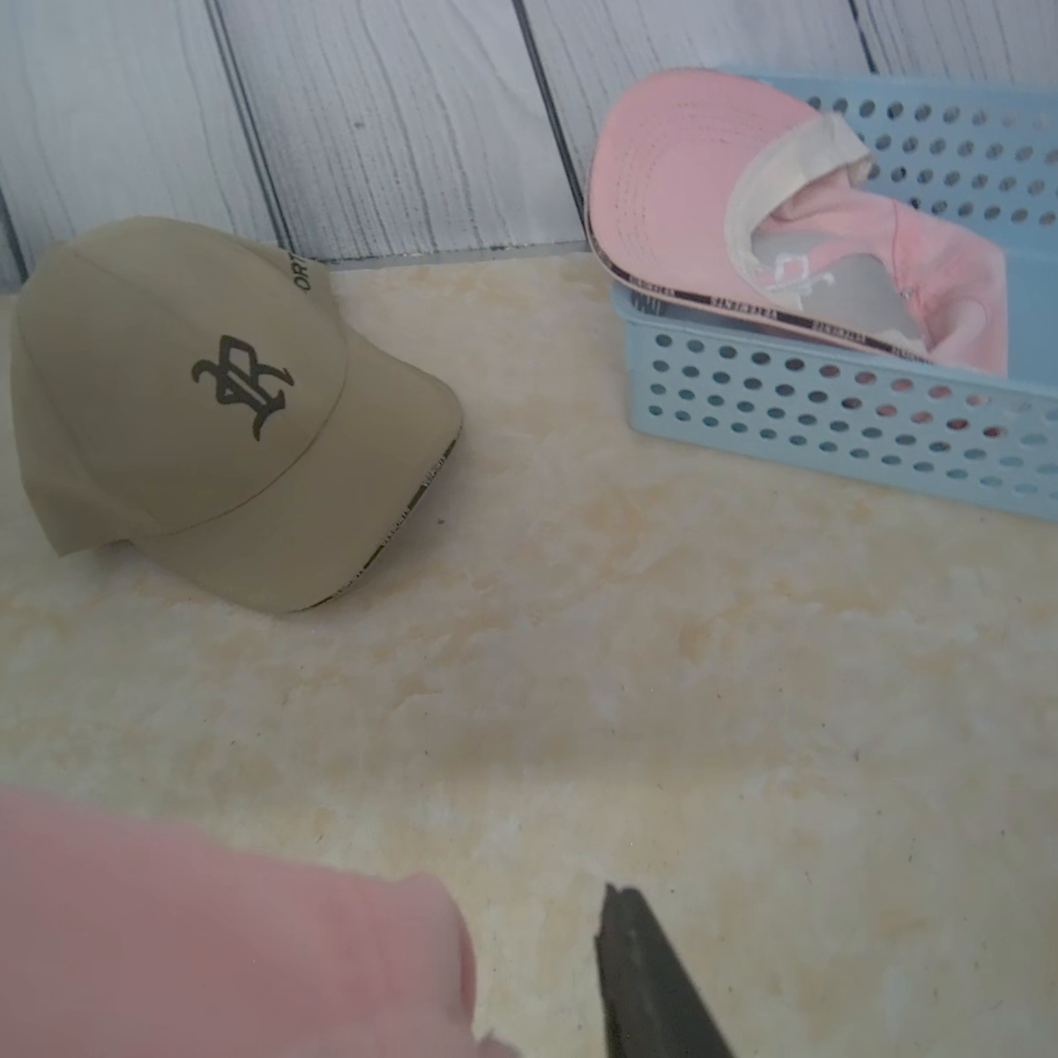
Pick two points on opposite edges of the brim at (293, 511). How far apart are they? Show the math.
Real size ≈ 16.3 cm
Endpoints: (212, 592), (431, 375)
Size in the image = sqrt((431 - 212)^2 + (592 - 375)^2) = 308 px
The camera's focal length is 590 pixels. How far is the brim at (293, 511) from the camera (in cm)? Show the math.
Depth = focal length * real size / size in the image = 590 * 16.3 / 308 = 31.2 cm
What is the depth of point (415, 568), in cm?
31.4
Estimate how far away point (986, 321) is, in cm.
30.2
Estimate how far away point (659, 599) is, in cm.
29.2
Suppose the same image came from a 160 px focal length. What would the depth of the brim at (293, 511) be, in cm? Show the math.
Depth = focal length * real size / size in the image = 160 * 16.3 / 308 = 8.5 cm
